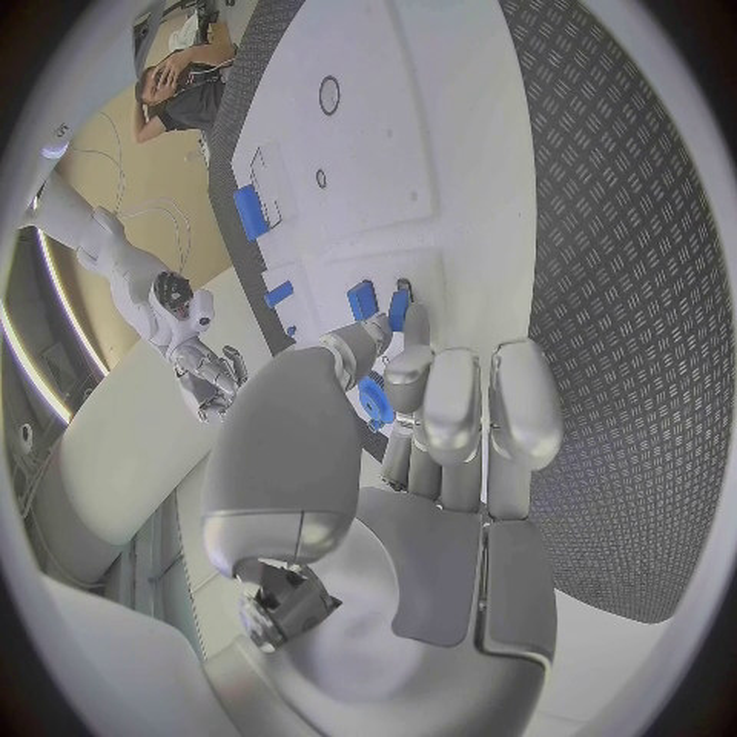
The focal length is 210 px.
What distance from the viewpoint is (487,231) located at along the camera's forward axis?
8.2cm

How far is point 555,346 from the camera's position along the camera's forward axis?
0.087 metres

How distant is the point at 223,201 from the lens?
0.349 m

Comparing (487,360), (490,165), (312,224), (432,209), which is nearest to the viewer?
(490,165)

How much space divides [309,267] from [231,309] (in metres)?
1.454

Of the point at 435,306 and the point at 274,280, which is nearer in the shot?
the point at 435,306

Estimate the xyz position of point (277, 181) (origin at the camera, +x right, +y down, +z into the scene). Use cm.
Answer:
(-9.0, -14.6, 15.5)

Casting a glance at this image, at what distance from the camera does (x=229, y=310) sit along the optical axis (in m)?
1.276

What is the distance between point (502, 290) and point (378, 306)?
9.1 centimetres

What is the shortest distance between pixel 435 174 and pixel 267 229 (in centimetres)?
24.0

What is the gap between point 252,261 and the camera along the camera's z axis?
1.225 feet

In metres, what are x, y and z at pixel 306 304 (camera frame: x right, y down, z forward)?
(-0.082, -0.069, 0.248)

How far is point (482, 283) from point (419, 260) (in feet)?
0.122

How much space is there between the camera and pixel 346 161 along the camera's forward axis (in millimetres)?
107

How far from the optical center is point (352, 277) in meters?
0.165

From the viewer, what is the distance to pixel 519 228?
7.1 cm

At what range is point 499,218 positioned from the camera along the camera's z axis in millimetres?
75

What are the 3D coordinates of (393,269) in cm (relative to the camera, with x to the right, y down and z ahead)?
(1.5, -5.4, 12.9)

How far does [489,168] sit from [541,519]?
23.8cm

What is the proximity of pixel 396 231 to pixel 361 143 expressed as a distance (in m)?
0.049

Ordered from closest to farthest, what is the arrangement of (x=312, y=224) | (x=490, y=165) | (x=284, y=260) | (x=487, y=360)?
(x=490, y=165)
(x=487, y=360)
(x=312, y=224)
(x=284, y=260)

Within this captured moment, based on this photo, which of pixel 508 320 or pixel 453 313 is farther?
pixel 453 313

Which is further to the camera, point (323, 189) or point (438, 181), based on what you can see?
point (323, 189)
